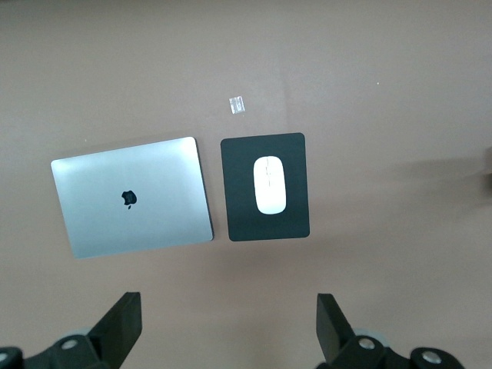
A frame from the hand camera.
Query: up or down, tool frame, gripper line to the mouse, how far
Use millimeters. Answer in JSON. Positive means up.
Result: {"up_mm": 63}
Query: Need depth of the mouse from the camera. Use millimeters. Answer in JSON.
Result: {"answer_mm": 578}
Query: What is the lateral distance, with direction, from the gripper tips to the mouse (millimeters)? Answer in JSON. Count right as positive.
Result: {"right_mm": 50}
